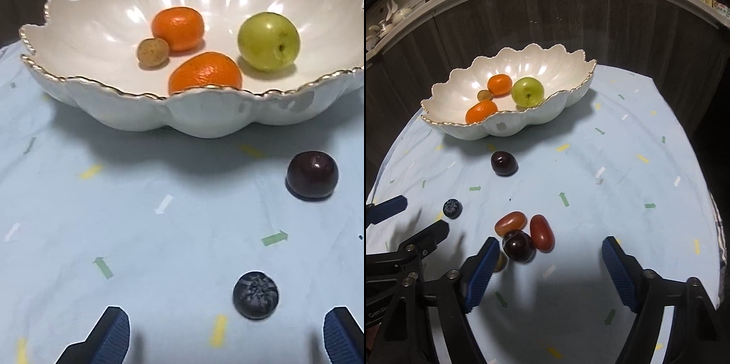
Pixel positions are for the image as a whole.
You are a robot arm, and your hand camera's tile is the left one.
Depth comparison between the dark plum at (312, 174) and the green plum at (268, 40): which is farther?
green plum
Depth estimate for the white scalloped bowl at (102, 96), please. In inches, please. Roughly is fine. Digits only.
6
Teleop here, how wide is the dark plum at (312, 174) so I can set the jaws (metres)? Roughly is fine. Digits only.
0.03
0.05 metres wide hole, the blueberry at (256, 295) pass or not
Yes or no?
yes
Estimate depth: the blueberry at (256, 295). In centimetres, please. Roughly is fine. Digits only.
14
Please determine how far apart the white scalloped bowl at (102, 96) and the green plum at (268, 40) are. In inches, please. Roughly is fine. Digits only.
5
